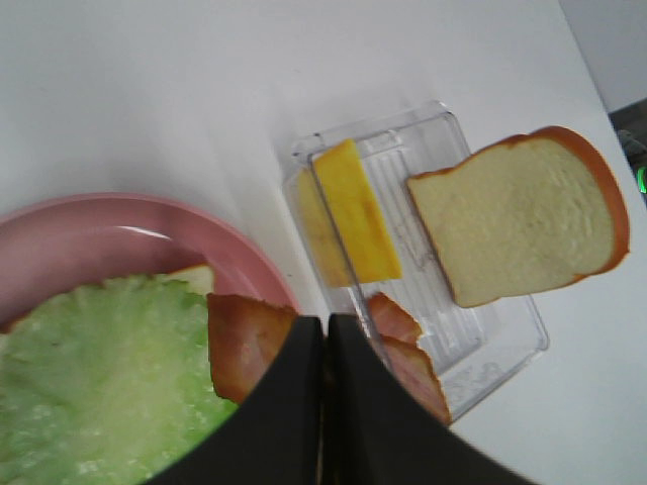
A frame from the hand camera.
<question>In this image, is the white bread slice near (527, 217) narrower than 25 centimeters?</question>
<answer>yes</answer>
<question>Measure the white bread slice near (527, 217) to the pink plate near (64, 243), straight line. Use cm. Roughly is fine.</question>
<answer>approx. 27 centimeters</answer>
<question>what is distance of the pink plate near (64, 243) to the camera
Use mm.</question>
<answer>approx. 265 millimeters</answer>
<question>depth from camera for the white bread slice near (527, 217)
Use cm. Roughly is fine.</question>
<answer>approx. 32 centimeters</answer>
